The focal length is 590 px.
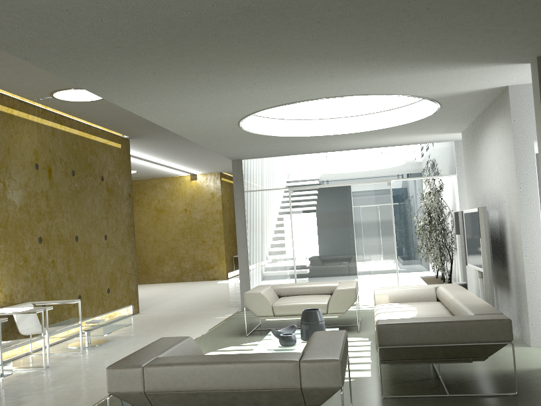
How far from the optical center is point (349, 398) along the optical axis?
4.62 meters

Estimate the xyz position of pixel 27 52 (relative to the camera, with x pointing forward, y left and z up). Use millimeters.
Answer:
(4088, 1686, 1042)

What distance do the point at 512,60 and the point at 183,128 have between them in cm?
386

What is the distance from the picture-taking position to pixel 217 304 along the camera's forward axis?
11548mm

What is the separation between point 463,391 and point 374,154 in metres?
6.11

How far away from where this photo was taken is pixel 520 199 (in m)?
6.05

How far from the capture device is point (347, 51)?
4556mm

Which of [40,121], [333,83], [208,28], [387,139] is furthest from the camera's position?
[387,139]

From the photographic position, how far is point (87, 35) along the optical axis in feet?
12.6

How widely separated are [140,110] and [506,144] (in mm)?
3934

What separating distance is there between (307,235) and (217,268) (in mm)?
8071

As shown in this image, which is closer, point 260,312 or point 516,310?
point 516,310

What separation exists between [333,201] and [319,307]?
311 centimetres

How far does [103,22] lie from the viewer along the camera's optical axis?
363 cm

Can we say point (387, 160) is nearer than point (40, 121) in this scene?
No

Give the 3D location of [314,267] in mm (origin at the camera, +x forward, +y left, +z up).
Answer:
(10308, -773, -1122)

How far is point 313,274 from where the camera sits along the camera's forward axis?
10.3 m

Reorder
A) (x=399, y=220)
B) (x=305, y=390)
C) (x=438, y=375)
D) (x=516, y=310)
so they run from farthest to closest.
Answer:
(x=399, y=220), (x=516, y=310), (x=438, y=375), (x=305, y=390)

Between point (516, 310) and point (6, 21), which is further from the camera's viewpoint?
point (516, 310)

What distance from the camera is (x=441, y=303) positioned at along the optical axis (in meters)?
6.58

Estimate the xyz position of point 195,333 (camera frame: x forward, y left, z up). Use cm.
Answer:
(829, 106, -184)

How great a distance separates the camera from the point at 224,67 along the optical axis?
4784mm

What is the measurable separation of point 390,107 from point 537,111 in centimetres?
310
